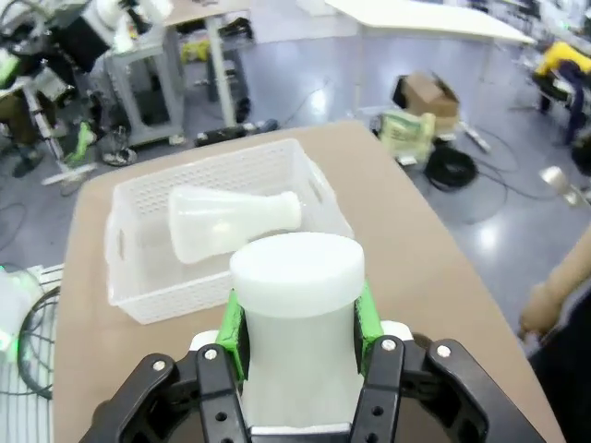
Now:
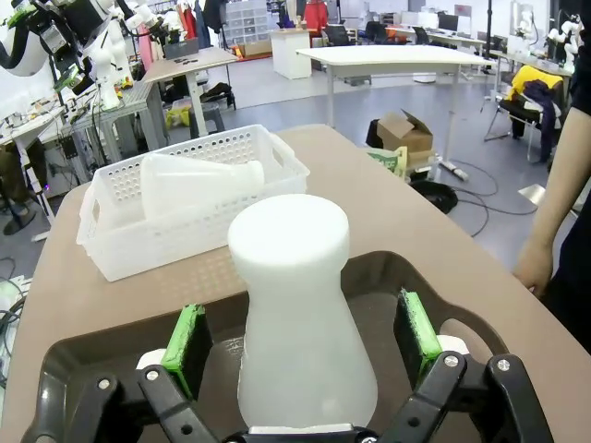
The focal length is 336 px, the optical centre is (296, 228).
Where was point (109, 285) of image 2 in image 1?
[142, 328]
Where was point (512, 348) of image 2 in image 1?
hidden
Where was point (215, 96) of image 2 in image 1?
[234, 31]
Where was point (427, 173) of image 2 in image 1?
[450, 141]
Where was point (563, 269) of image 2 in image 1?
[570, 329]
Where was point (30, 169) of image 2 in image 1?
[39, 115]
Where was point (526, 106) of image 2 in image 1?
[556, 84]
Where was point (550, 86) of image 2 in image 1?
[582, 69]
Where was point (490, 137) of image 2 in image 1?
[516, 106]
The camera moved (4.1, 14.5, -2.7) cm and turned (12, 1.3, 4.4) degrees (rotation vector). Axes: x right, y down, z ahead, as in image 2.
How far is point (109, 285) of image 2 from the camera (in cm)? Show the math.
Match in image 1: (142, 328)
Lens distortion: too large to triangulate
Depth: about 36.6 cm
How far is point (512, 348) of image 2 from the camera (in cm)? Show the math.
Match in image 1: hidden, so can't triangulate
Depth: about 25.3 cm
